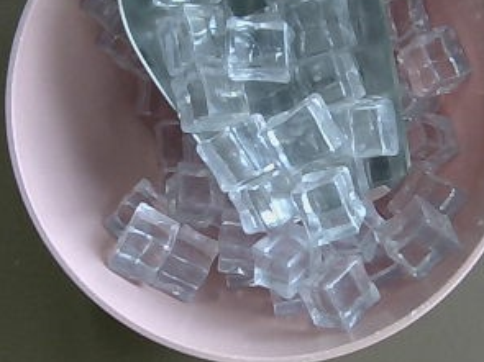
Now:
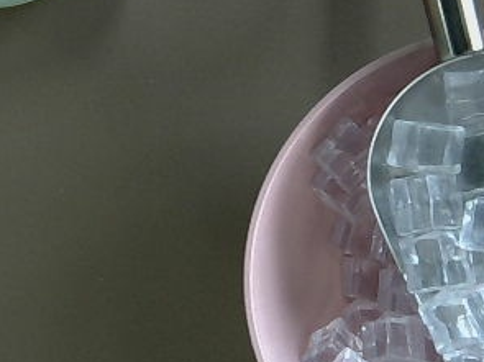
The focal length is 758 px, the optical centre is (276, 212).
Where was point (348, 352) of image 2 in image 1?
[142, 207]
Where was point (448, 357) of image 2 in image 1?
[234, 195]
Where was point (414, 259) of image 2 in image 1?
[186, 98]
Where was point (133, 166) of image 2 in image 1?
out of view
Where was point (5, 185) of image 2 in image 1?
out of view
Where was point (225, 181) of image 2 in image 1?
hidden
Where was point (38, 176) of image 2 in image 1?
out of view
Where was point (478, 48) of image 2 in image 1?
out of view
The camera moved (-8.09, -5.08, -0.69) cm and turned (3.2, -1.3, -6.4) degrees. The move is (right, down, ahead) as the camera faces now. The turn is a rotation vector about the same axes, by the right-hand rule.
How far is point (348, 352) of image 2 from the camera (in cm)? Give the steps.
In image 1: (142, 207)
Lens distortion: small
Corrected for the turn = (142, 207) rotated by (-3.2, 1.3, 6.4) degrees = (159, 235)
Shift in x = 159 - 348 = -189 px
Pixels from centre = 159 - 276 = -117 px
Depth = (focal length * move right - pixels from centre * move ahead) / shift = (758 * (-8.09) - (-117) * (-0.69)) / (-189) = (-6132.22 - 80.73) / (-189) = -6212.95 / (-189) = 32.9 cm
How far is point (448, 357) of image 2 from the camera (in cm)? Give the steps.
In image 1: (234, 195)
Lens distortion: small
Corrected for the turn = (234, 195) rotated by (-3.2, 1.3, 6.4) degrees = (251, 234)
Shift in x = 251 - 448 = -197 px
Pixels from centre = 251 - 276 = -25 px
Depth = (focal length * move right - pixels from centre * move ahead) / shift = (758 * (-8.09) - (-25) * (-0.69)) / (-197) = (-6132.22 - 17.25) / (-197) = -6149.47 / (-197) = 31.2 cm
